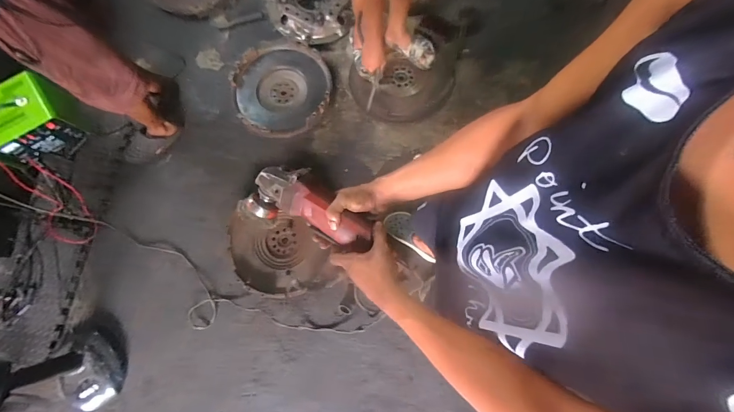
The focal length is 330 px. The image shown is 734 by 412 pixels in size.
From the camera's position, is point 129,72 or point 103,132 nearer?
point 129,72

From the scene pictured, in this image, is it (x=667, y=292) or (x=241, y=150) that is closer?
(x=667, y=292)

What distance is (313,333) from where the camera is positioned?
4.664ft

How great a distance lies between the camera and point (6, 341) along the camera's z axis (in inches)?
56.04

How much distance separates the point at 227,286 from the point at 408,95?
1.25 meters

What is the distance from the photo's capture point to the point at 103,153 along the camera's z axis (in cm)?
159.8

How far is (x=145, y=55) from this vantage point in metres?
1.70

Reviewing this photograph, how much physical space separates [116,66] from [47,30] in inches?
7.37

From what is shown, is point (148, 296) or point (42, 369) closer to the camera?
point (42, 369)

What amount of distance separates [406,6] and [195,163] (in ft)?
4.18

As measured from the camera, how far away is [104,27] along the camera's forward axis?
1572mm

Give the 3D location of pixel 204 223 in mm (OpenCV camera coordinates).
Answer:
(-719, 79, 1471)

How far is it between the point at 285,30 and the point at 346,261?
5.241 feet

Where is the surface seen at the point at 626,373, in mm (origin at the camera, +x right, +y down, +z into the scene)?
(171, 111, 220)

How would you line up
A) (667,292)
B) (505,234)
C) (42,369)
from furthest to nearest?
(42,369), (505,234), (667,292)

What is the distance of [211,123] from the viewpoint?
169.3 centimetres

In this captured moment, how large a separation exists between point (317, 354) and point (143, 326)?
82.8 centimetres

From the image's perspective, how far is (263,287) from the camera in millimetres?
1402

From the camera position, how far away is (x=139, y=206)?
1570mm

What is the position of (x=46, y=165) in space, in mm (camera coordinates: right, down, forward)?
(-1444, -182, 1500)

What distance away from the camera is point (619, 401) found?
8.97 inches

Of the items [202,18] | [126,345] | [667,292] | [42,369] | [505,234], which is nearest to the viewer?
[667,292]

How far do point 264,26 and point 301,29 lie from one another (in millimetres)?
205
